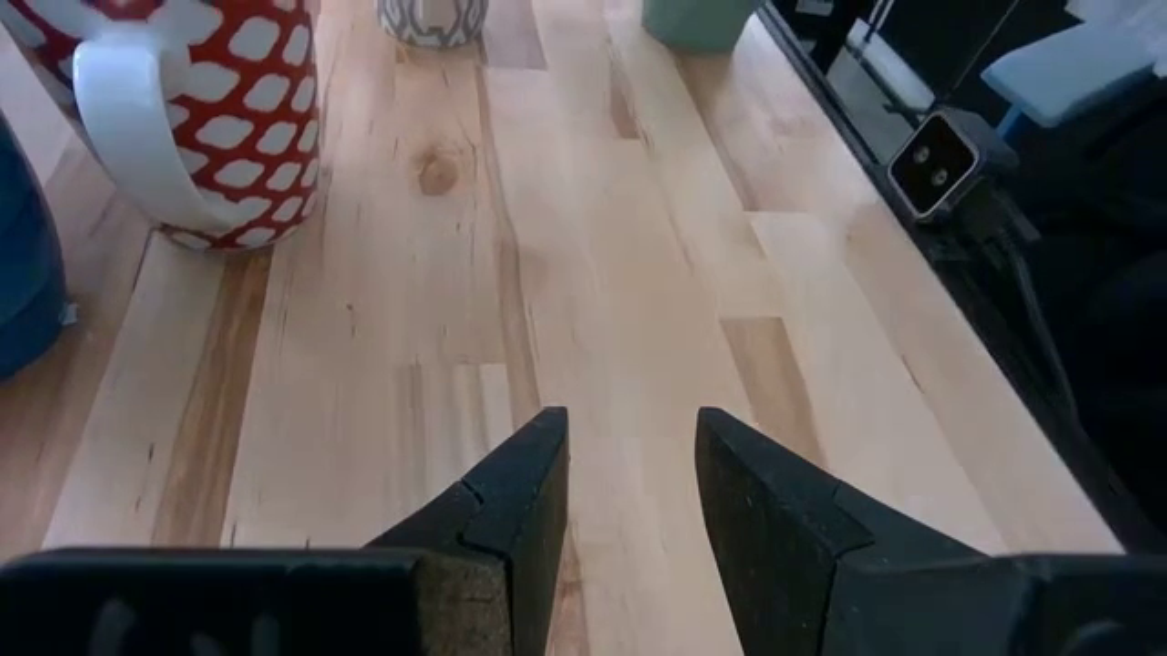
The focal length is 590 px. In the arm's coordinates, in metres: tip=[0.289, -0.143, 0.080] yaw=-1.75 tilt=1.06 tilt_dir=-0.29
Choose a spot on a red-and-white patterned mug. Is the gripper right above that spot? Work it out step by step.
Red-and-white patterned mug: pixel (179, 75)
Going straight down, the gripper lands at: (566, 587)
Gap right in the image: about -0.124 m
Gap up in the image: about 0.102 m
Image right, in the arm's axes = (cos(yaw), sin(yaw)) = (cos(-1.75), sin(-1.75)) = (-0.178, -0.984)
Image up, in the arm's axes = (-sin(yaw), cos(yaw)) = (0.984, -0.178)
Move = gap right * image right + gap up * image up = -0.124 * (-0.178, -0.984) + 0.102 * (0.984, -0.178) = (0.122, 0.104) m
New position = tip + move = (0.289, -0.143) + (0.122, 0.104) = (0.411, -0.039) m
Length of the move = sqrt(0.122^2 + 0.104^2) = 0.160 m
Lined up (within 0.02 m)? 0.160 >= 0.02, so no
